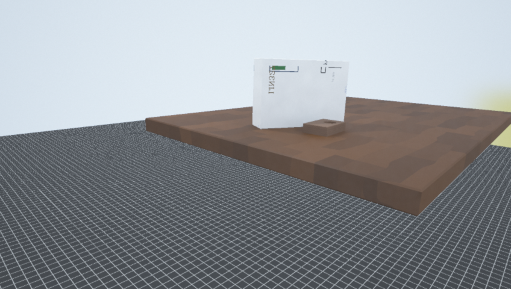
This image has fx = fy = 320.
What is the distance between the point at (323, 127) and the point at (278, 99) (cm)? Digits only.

10.5

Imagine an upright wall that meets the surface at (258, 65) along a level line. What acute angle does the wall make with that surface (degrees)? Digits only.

0

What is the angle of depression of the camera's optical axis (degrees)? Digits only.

14

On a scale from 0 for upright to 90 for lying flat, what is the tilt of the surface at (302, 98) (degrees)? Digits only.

0

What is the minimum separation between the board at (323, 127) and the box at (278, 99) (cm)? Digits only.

0.7

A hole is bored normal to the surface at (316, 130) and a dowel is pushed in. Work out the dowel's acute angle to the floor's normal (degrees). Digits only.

90

